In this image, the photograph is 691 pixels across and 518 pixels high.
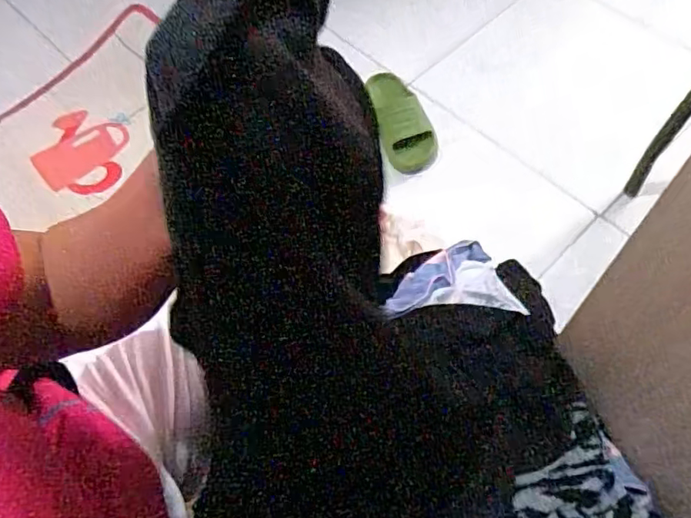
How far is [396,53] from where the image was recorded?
1447 millimetres

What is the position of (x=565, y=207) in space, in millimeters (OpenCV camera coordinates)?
(418, -98, 1074)

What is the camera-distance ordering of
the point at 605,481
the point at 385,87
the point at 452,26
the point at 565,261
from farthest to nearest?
the point at 452,26
the point at 385,87
the point at 565,261
the point at 605,481

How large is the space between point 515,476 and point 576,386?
13.3 centimetres

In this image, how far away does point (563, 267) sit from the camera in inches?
39.57

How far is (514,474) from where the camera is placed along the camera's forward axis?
0.652m

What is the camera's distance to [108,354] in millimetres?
559

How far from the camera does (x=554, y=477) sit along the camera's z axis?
0.640m

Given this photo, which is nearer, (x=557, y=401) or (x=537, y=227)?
(x=557, y=401)

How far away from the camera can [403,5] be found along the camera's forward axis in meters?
1.347

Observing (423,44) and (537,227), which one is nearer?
(537,227)

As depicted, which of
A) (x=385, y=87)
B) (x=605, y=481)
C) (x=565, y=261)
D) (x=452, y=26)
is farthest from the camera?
(x=452, y=26)

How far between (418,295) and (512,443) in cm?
21.6

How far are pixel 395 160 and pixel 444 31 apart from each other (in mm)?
486

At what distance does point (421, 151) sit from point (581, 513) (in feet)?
2.247

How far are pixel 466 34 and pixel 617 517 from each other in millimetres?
1126

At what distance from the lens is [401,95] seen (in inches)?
43.51

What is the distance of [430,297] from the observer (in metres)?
0.757

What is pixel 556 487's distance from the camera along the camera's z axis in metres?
0.631

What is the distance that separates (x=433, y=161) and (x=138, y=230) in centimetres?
81.2

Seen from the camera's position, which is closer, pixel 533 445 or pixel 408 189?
pixel 533 445

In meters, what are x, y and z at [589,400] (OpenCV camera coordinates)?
(0.292, 0.169, 0.680)

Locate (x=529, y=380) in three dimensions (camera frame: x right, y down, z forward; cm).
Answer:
(22.3, 14.7, 68.8)
